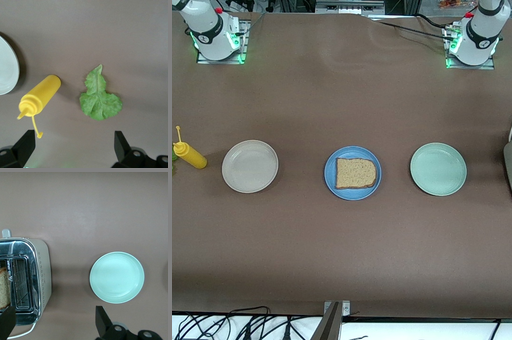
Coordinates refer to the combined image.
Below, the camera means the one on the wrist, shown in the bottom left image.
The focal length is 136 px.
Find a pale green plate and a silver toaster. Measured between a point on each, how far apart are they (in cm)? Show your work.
Pale green plate: pixel (117, 276), depth ≈ 51.6 cm
Silver toaster: pixel (41, 276), depth ≈ 37.9 cm
Difference in the image plane ≈ 26.7 cm
Depth difference = 51.6 − 37.9 = 13.7 cm
Total distance = √(difference in the image plane² + depth difference²) = √(26.7² + 13.7²) = 30.0 cm
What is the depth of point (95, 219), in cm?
49.9
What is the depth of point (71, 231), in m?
0.513
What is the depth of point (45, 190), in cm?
50.1
